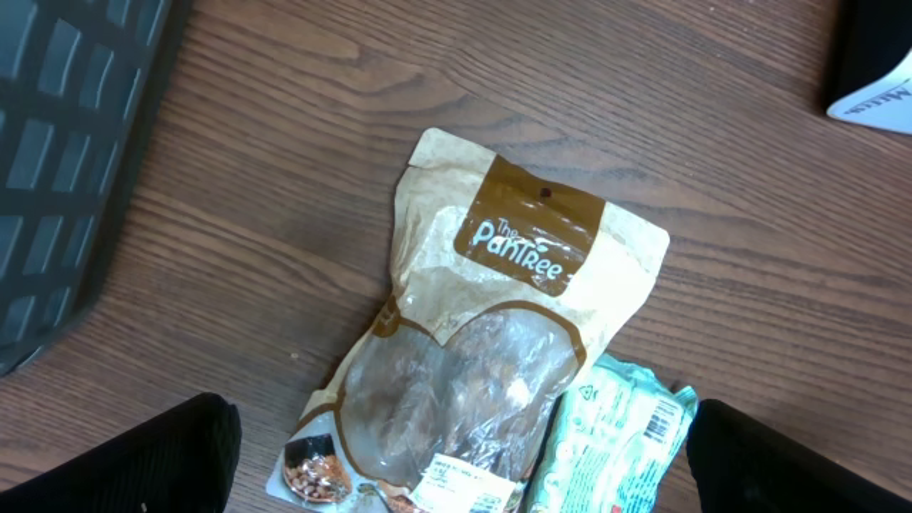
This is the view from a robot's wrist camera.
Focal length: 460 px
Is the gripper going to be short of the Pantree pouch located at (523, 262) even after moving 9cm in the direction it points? Yes.
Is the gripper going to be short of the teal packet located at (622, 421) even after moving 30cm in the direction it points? No.
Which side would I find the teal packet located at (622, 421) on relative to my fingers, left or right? Right.
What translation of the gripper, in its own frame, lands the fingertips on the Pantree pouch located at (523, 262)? 3.6cm right, 4.1cm down, 15.4cm forward.
